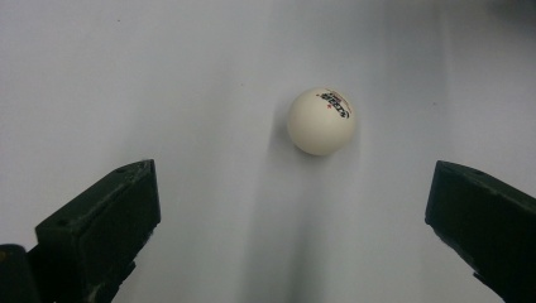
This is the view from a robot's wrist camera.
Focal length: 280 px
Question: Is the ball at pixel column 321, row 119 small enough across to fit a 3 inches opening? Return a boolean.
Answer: True

